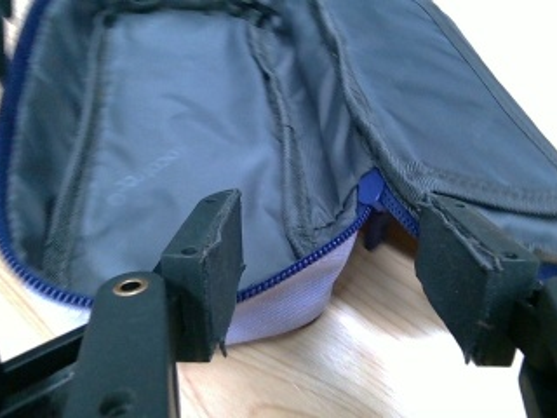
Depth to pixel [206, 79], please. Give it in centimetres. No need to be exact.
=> 20 cm
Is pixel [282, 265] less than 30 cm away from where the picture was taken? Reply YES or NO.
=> YES
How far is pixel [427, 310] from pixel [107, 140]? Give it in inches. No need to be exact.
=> 6 in
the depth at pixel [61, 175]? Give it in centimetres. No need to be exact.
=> 17 cm
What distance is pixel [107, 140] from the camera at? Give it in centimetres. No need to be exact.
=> 18 cm
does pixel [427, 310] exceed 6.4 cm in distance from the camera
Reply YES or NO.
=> YES
